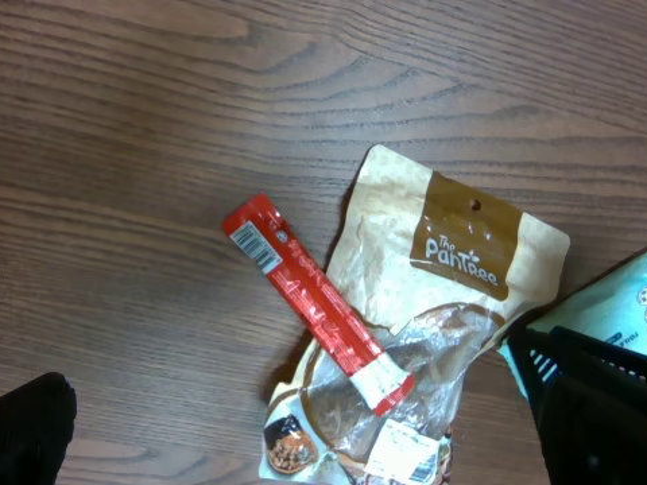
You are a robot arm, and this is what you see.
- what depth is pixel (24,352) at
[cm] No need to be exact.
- roughly 26 centimeters
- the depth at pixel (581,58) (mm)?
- roughly 279 millimeters
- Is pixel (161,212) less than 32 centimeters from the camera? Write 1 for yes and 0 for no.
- 1
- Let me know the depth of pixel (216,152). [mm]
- roughly 254 millimeters
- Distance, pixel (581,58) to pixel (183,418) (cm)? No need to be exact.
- roughly 35 centimeters
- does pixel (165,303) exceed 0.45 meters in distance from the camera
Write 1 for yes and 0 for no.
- 0
